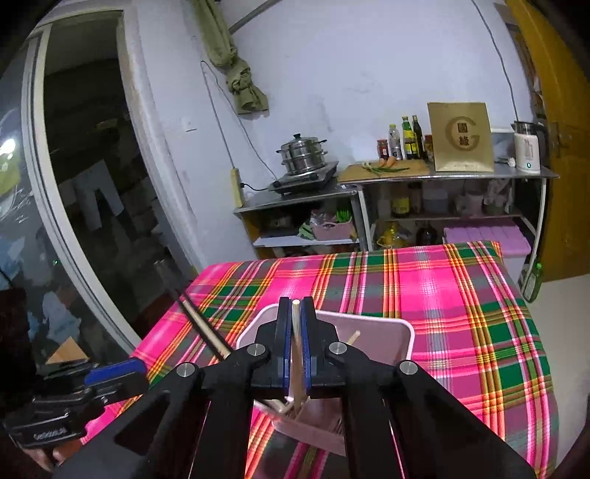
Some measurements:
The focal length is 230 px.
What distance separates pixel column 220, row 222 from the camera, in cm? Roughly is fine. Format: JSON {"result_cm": 123}
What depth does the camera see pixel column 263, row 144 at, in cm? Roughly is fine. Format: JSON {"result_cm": 154}
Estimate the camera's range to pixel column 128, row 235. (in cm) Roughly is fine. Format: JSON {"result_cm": 234}
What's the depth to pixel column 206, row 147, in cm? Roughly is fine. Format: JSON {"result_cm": 112}
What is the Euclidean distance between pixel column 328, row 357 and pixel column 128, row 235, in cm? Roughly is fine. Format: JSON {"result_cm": 312}
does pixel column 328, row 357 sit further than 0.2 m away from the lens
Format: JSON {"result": false}
